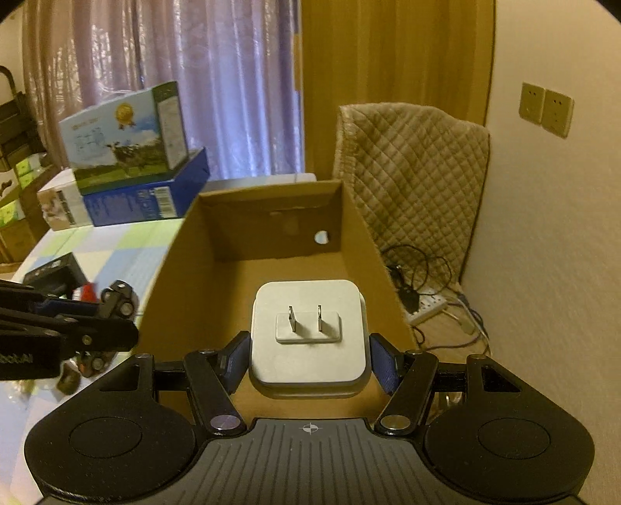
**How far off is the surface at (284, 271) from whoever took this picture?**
45.3 centimeters.

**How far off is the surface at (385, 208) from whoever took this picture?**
72.0 centimeters.

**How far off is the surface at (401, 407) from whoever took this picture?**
6.4 centimeters.

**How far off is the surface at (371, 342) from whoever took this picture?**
12.3 centimeters.

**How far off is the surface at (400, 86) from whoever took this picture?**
58.6 centimeters.

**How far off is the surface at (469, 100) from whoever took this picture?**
59.6 centimeters.

